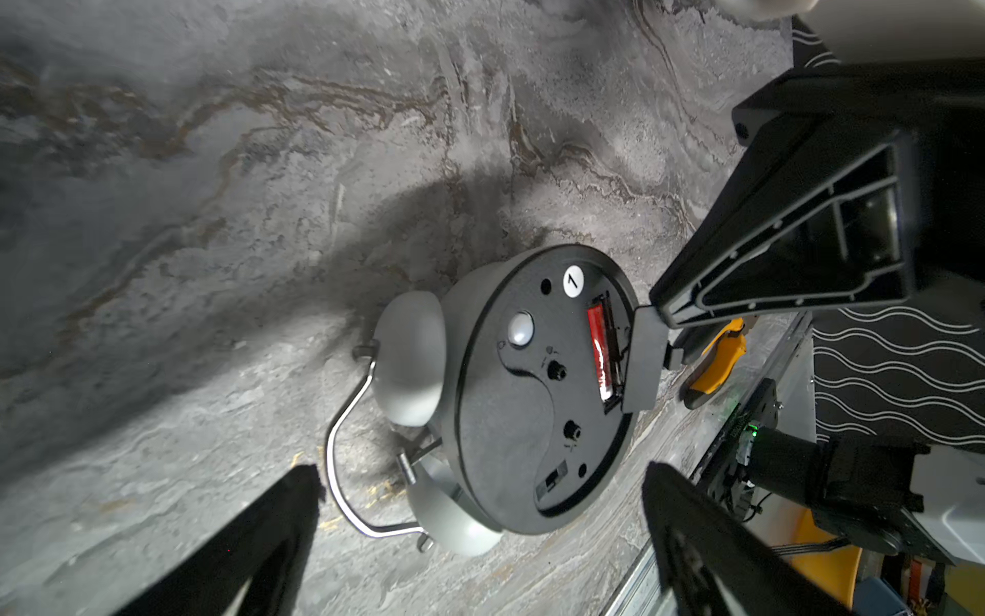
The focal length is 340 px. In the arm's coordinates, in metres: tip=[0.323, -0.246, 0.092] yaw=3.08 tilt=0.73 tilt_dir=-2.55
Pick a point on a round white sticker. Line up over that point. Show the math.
Round white sticker: pixel (573, 281)
Going straight down, the gripper lands at: (423, 433)
Offset right in the image ~ 0.066 m
Offset up in the image ~ 0.052 m
Image right, in the arm's axes = (cos(yaw), sin(yaw)) = (cos(3.08), sin(3.08)) = (-0.998, 0.062)
Image up, in the arm's axes = (-sin(yaw), cos(yaw)) = (-0.062, -0.998)
Move = offset right * image right + offset up * image up = 0.066 * (-0.998, 0.062) + 0.052 * (-0.062, -0.998) = (-0.069, -0.048) m
Goal = tip + move = (0.323, -0.246) + (-0.069, -0.048) = (0.254, -0.294) m
Distance to move = sqrt((-0.069)**2 + (-0.048)**2) = 0.084 m
Lined up to begin with (within 0.02 m)? 0.084 >= 0.02, so no
